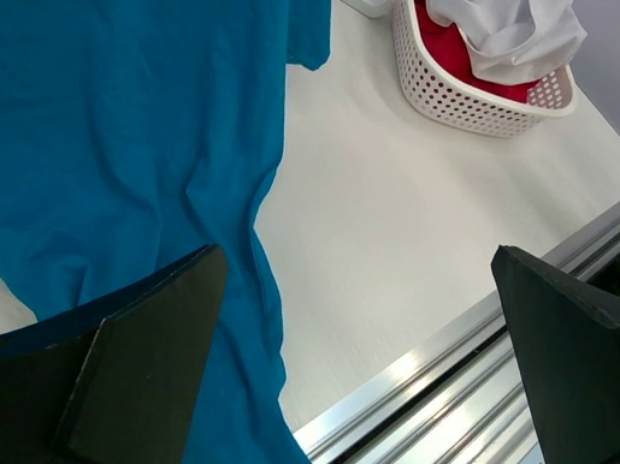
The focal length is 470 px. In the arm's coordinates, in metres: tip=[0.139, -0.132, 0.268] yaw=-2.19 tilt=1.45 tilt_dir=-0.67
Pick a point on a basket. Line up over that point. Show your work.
Basket: at (442, 97)
Spot straight below the gripper: (240, 387)
Error right in the picture ≈ 0.181 m
Error up in the picture ≈ 0.329 m
Picture right, in the arm's axes = (cos(yaw), sin(yaw)) = (cos(-2.19), sin(-2.19)) = (-0.580, -0.814)
Picture up, in the arm's axes = (-sin(yaw), cos(yaw)) = (0.814, -0.580)
Move = error right × picture right + error up × picture up = 0.181 × (-0.580, -0.814) + 0.329 × (0.814, -0.580) = (0.163, -0.338) m
Target = tip + move = (0.139, -0.132) + (0.163, -0.338) = (0.302, -0.470) m
Distance to move = √(0.163² + (-0.338)²) = 0.375 m
Lined up already (within 0.02 m)? 0.375 ≥ 0.02, so no
